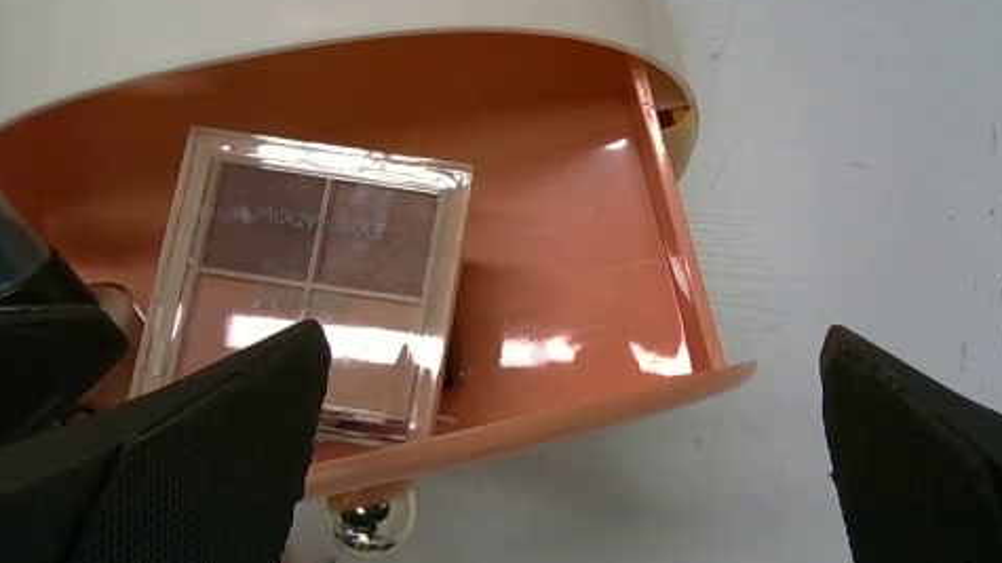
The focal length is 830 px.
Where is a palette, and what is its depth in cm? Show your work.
Location: (290, 230)
Endpoints: (158, 264), (450, 310)
Size in the image = sqrt((450 - 158)**2 + (310 - 264)**2) = 296 px
True size ~ 6.9 cm
Distance = focal length * true size / size in the image = 830 * 6.9 / 296 = 19.3 cm
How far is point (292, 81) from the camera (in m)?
0.248
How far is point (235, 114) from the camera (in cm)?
24.5
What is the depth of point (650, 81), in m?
0.234
